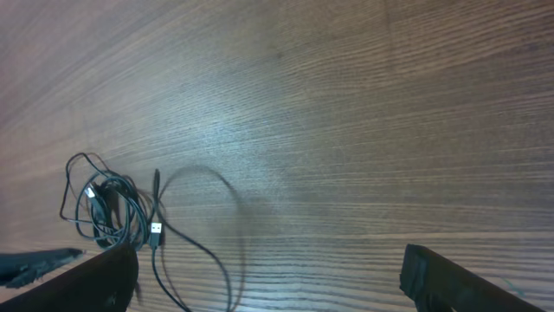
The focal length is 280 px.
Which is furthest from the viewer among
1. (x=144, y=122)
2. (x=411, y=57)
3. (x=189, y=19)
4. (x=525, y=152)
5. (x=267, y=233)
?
(x=144, y=122)

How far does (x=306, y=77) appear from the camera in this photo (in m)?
0.26

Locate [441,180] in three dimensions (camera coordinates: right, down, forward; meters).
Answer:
(0.124, 0.019, 0.207)

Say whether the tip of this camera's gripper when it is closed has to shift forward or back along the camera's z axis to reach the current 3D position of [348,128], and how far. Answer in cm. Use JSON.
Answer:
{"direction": "forward", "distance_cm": 14.4}

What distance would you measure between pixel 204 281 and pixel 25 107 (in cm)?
50.5

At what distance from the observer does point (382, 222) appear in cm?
22.8

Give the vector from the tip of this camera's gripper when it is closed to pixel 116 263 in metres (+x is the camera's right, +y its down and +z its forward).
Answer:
(-0.046, -0.003, -0.013)

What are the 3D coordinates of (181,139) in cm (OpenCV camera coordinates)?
(-11.0, -1.8, 33.4)

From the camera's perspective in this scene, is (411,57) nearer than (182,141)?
Yes

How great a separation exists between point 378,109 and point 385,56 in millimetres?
42

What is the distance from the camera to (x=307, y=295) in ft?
0.86

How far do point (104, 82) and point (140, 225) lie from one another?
214 mm

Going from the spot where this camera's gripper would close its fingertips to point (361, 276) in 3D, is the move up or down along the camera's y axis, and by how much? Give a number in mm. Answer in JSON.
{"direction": "down", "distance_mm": 68}

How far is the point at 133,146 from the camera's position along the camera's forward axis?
37.7cm

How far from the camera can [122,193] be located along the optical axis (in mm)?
375

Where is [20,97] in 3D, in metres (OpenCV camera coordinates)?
(-0.492, -0.112, 0.540)

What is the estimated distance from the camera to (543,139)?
0.587 ft

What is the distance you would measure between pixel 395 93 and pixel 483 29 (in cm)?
6.8

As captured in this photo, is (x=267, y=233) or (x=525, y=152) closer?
(x=525, y=152)

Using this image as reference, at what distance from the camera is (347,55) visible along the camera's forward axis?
0.776 ft

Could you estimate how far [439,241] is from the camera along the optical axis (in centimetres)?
20.9

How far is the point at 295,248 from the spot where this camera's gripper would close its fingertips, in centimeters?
18.1

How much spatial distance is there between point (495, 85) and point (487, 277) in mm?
134

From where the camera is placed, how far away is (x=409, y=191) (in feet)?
0.71

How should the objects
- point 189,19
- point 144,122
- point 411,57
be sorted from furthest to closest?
point 144,122
point 189,19
point 411,57

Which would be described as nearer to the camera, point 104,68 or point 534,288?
point 534,288

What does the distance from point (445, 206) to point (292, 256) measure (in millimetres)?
139
